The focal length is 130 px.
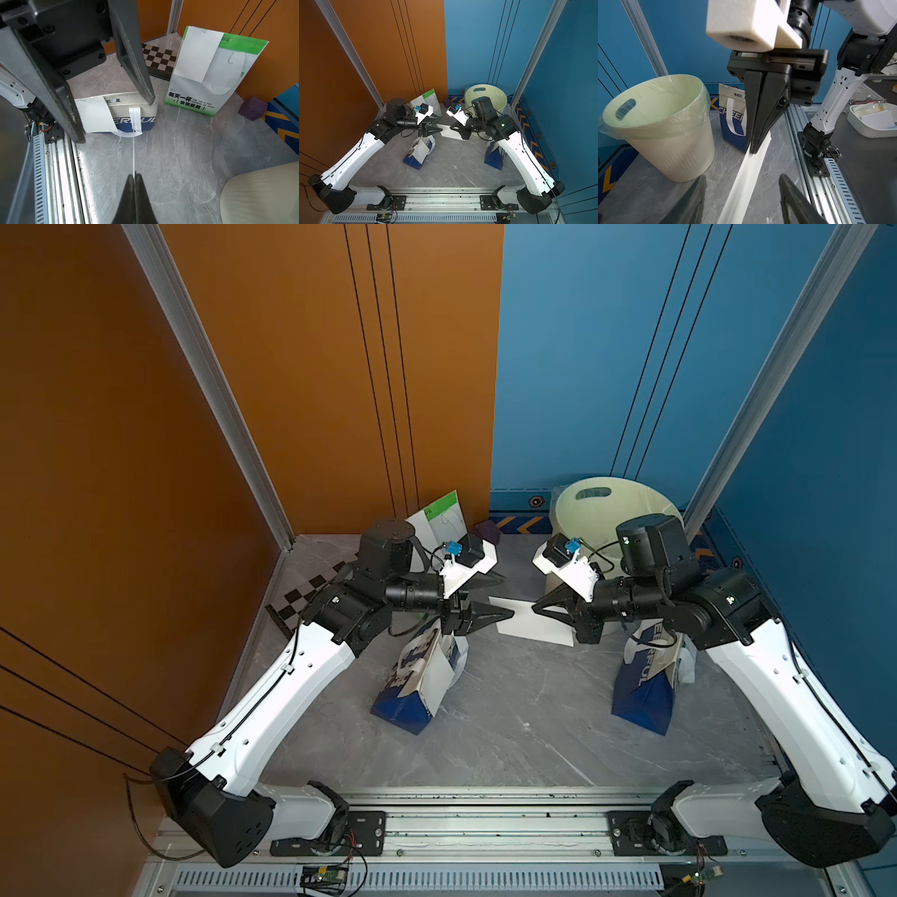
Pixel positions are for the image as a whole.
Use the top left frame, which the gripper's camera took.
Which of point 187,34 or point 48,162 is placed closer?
point 187,34

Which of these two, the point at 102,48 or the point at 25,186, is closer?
the point at 102,48

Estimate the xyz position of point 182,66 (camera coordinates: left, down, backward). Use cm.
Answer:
(-10.0, -13.3, -40.4)

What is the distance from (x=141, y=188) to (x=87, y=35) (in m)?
0.124

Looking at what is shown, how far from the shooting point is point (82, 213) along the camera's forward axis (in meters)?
0.368

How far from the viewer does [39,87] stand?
0.233ft

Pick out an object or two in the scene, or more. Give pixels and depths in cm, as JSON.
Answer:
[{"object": "checkerboard", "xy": [159, 55], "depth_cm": 63.4}, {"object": "purple block", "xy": [252, 108], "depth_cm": 51.2}, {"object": "green-and-white bag", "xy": [211, 93], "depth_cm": 45.2}, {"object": "takeout receipt", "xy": [96, 115], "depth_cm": 27.5}]

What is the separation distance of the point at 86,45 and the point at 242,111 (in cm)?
60.2

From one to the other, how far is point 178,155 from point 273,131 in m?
0.376

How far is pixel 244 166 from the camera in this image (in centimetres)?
46.9

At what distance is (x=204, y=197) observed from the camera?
41.6 centimetres

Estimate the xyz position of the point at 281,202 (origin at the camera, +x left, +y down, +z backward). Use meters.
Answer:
(-0.213, 0.138, -0.238)

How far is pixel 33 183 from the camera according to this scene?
0.389 metres

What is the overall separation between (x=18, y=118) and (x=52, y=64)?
605 millimetres

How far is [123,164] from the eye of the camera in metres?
0.437

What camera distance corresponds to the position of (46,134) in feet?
1.477

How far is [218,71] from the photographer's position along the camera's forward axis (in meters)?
0.399

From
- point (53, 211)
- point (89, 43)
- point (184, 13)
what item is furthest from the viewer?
point (184, 13)
